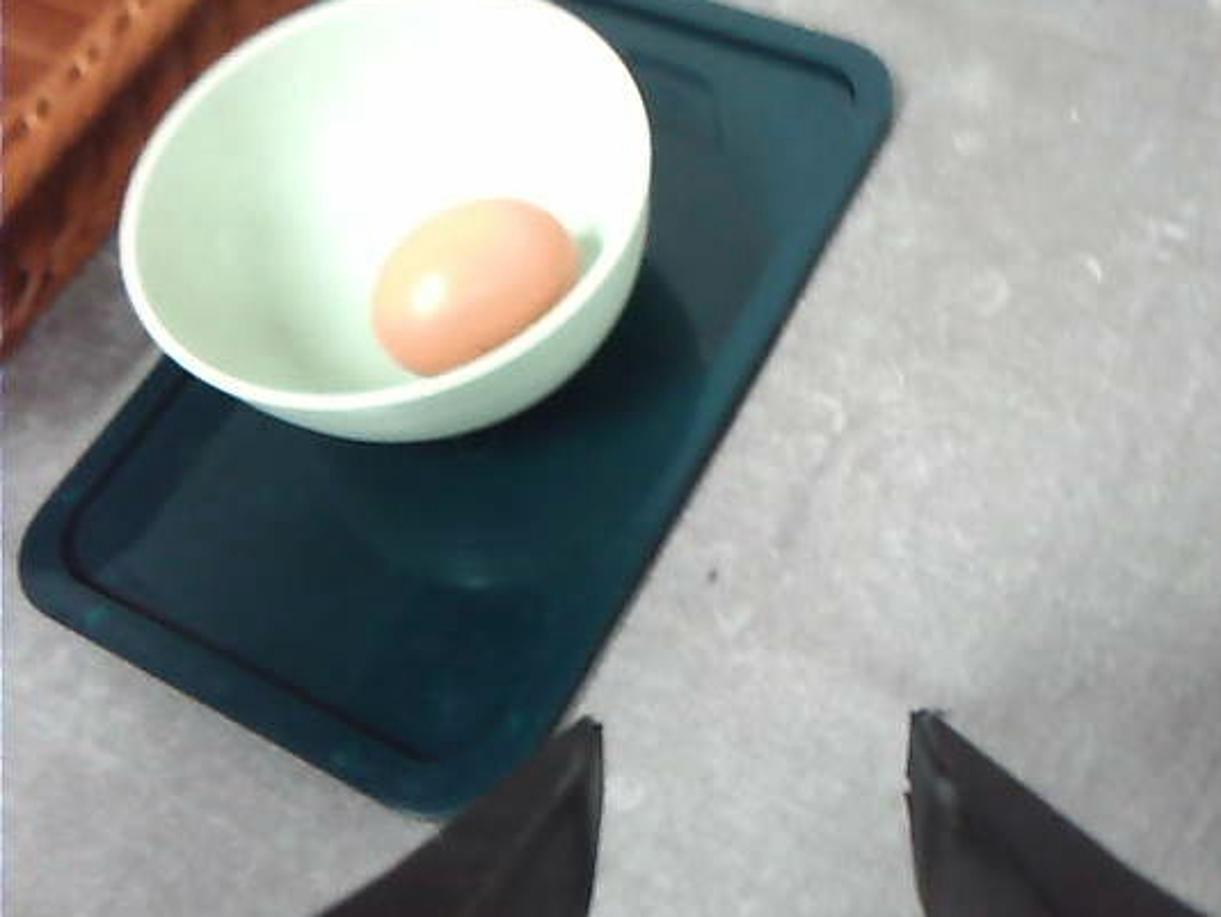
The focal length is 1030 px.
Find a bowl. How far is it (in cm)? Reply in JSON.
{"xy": [394, 104], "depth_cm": 29.9}
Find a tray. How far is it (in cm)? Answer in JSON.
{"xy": [398, 611], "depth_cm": 27.5}
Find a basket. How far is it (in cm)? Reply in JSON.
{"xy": [108, 33], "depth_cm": 28.8}
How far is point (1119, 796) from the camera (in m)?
0.24
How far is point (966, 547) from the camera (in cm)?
27.3
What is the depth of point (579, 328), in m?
0.25
